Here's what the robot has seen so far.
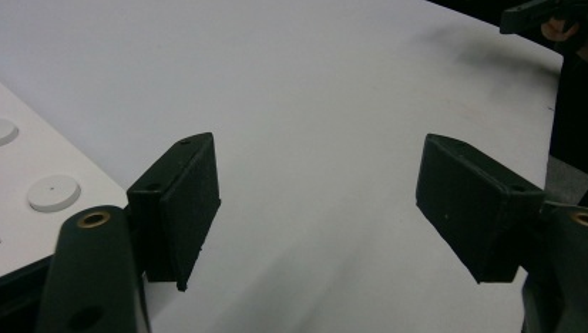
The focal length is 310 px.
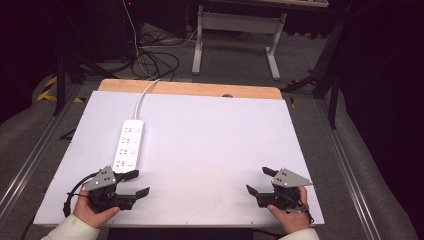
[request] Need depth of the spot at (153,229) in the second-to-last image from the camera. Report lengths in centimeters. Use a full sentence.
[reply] The spot at (153,229) in the second-to-last image has a depth from the camera of 7.2 cm.
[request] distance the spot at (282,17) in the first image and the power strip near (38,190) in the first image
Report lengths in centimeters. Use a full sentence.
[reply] A string stretched from the spot at (282,17) in the first image to the power strip near (38,190) in the first image would measure 32.0 cm.
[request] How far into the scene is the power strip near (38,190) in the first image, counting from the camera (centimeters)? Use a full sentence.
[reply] In camera coordinates, the power strip near (38,190) in the first image has a depth of 10.3 cm.
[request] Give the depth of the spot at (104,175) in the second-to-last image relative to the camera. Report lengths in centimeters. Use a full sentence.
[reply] Seen from the camera, the spot at (104,175) in the second-to-last image lies at a depth of 11.3 cm.
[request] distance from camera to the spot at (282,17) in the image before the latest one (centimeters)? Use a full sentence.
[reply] Looking through the camera, the spot at (282,17) in the image before the latest one is about 35.7 cm away.
